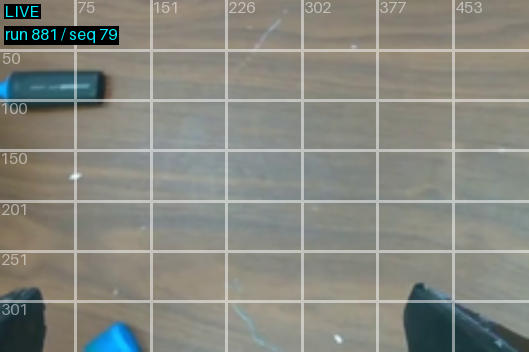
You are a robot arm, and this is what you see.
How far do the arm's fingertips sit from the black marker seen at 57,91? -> 33.5 centimetres
